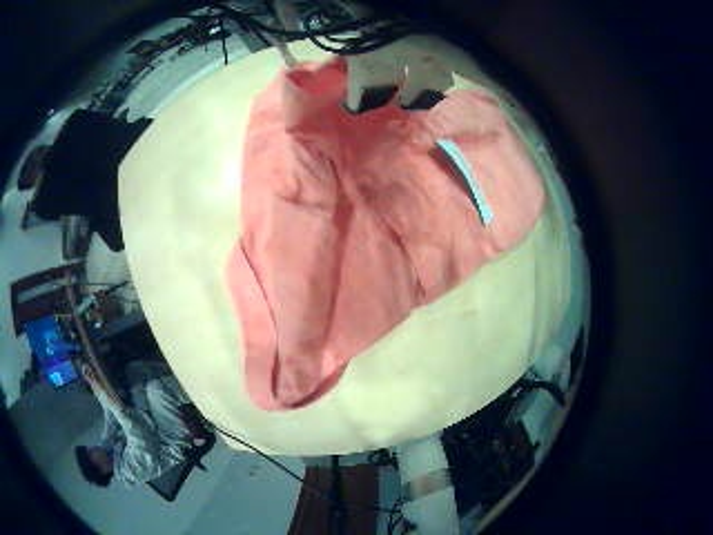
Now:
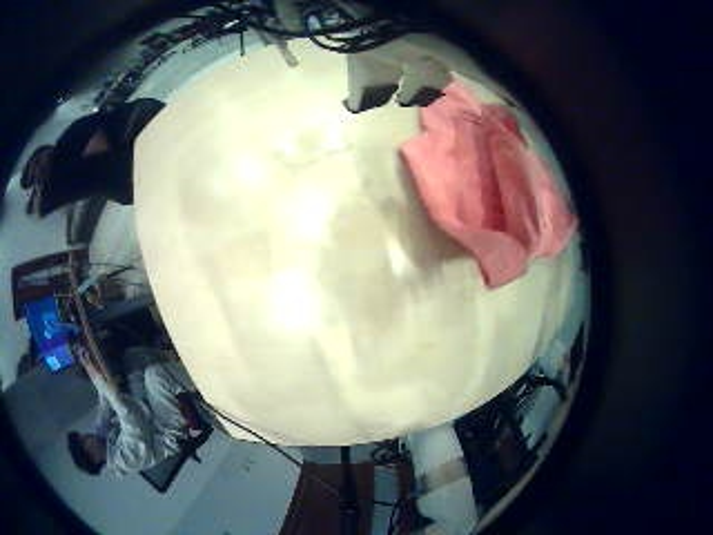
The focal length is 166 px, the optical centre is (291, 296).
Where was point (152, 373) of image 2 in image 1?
[154, 387]
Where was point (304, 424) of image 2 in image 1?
[292, 438]
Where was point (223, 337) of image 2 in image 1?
[213, 365]
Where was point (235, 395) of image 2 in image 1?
[228, 413]
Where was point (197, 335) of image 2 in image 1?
[190, 362]
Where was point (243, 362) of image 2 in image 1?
[232, 386]
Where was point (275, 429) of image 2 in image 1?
[267, 441]
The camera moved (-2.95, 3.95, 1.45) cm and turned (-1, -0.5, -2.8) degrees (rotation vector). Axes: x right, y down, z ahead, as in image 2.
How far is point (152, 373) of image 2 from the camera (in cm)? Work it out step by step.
Match in image 1: (154, 387)
Lens distortion: too large to triangulate
Depth by eye: about 65.0 cm
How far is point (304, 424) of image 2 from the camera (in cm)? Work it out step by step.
Match in image 1: (292, 438)
Lens distortion: too large to triangulate
Depth by eye: about 23.6 cm
